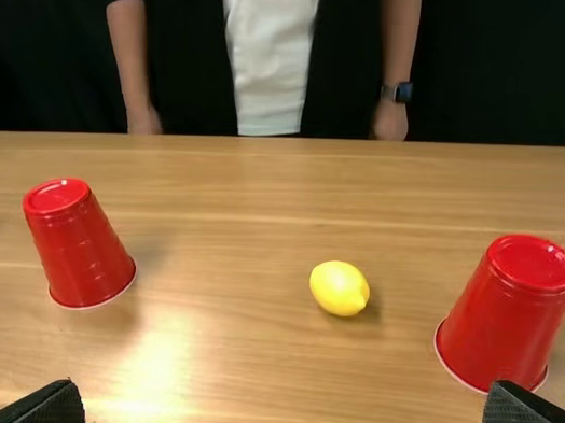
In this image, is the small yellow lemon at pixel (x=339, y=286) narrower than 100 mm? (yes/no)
yes
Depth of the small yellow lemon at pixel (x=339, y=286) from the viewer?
39.5 cm
